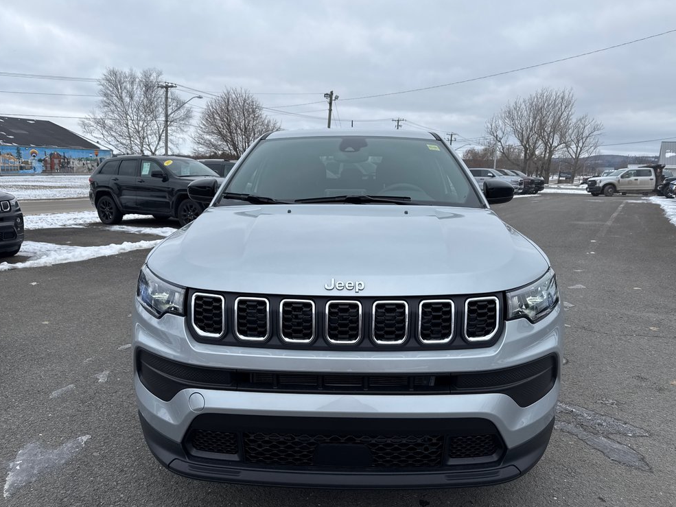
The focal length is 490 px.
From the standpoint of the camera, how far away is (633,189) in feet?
113

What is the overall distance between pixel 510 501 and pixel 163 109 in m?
62.3

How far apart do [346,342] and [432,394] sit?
1.17ft

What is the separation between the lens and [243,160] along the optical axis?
11.4ft

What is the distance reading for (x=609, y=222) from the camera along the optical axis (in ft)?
48.6

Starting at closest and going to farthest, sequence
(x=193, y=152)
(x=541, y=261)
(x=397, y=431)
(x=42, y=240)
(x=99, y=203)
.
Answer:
(x=397, y=431) < (x=541, y=261) < (x=42, y=240) < (x=99, y=203) < (x=193, y=152)

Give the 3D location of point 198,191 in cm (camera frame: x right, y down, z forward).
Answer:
(-105, -47, 370)

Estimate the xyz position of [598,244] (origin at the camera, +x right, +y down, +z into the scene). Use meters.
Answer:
(5.39, -0.18, 10.15)

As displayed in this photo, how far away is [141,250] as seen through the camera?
8.63m

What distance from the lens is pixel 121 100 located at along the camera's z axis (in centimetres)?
5724

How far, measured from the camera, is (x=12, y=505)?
2.18 metres

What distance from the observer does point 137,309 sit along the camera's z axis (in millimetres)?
2086

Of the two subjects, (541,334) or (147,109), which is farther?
(147,109)

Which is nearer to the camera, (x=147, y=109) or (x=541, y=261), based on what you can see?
(x=541, y=261)

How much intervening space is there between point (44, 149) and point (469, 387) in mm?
68479

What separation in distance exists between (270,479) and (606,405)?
2418mm

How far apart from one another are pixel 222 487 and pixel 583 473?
1.78 metres

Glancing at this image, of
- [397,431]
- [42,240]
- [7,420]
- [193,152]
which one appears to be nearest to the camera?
[397,431]

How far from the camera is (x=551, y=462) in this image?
2.53 metres

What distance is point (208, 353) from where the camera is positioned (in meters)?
1.79

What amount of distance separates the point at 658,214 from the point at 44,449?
20.3 metres

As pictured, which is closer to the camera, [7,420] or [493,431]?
[493,431]

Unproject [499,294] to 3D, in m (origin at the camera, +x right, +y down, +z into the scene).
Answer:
(0.61, 0.15, 1.84)
